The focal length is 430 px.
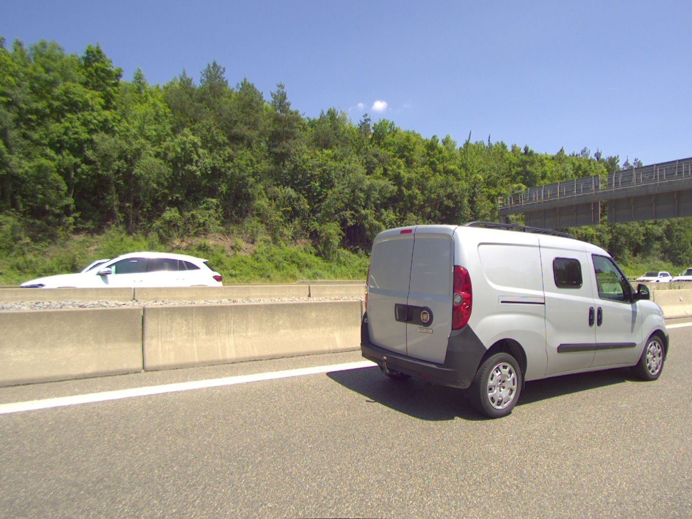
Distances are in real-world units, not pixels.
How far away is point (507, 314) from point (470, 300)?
1.95 feet

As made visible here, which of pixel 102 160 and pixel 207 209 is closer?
pixel 102 160

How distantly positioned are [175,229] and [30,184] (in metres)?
9.91

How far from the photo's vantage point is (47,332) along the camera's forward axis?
513 centimetres

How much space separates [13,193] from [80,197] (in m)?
5.65

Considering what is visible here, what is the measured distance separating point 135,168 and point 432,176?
96.5 feet

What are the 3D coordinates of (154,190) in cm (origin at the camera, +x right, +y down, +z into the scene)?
(-1517, -524, 3364)

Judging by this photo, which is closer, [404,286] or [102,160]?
[404,286]

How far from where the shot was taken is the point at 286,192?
38.8 m

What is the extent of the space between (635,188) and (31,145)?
4363 cm

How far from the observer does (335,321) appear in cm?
485

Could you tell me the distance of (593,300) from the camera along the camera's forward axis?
5152 mm

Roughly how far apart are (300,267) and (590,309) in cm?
3109

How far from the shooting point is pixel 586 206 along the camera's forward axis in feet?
120

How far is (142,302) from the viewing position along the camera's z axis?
6963 millimetres

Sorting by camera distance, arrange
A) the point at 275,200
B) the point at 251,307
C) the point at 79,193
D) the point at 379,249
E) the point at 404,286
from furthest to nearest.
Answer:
the point at 275,200 → the point at 79,193 → the point at 251,307 → the point at 379,249 → the point at 404,286

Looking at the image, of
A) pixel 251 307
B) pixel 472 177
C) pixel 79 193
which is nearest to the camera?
pixel 251 307

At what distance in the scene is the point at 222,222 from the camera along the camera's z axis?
1460 inches

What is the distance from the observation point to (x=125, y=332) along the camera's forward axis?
551 cm

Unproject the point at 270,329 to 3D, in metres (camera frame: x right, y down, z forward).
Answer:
(-1.17, 1.06, 6.62)

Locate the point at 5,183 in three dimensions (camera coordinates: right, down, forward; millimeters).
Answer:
(-23240, -5008, 28906)

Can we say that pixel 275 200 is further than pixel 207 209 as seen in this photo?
Yes

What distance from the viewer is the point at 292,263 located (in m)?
34.9
